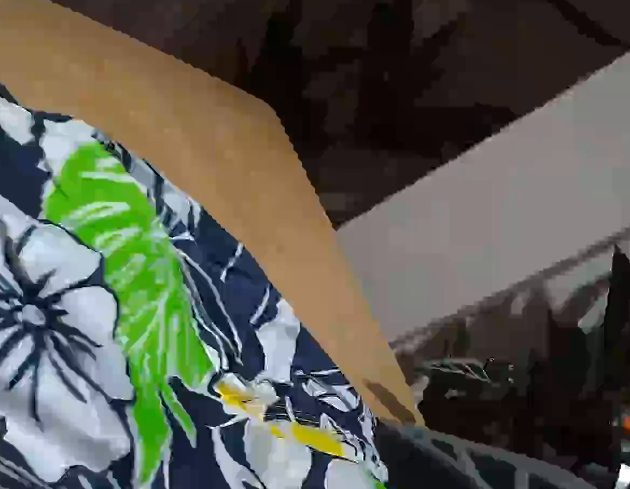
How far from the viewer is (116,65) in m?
0.429

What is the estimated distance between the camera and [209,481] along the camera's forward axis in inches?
9.89

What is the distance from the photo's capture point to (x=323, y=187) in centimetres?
134.0

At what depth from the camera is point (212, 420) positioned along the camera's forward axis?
0.284m

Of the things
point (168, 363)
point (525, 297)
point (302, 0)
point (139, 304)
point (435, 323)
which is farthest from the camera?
point (525, 297)

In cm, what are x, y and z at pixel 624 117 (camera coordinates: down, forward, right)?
(-17.3, 74.1, 42.2)

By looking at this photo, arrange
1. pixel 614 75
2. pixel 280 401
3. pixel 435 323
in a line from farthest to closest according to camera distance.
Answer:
pixel 435 323
pixel 614 75
pixel 280 401

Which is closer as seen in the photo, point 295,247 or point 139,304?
point 139,304

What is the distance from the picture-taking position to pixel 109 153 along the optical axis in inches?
9.55

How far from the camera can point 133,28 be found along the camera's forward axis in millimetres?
1136

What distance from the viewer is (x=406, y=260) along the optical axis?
86.9 cm

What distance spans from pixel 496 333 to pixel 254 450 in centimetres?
117.4

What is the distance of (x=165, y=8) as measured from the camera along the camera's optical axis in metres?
1.132

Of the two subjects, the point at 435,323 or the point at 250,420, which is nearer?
the point at 250,420

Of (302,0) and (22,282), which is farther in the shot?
(302,0)

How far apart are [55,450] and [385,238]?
0.744 meters

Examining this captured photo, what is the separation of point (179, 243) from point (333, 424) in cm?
16.9

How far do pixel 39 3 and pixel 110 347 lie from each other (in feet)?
1.048

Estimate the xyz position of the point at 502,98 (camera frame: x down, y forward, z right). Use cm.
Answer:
(-30.7, 116.9, 39.9)

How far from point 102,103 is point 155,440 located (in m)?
0.276

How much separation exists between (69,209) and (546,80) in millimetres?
1149

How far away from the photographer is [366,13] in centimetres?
116.9

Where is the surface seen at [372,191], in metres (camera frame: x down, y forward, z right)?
(-0.129, 1.297, 0.141)
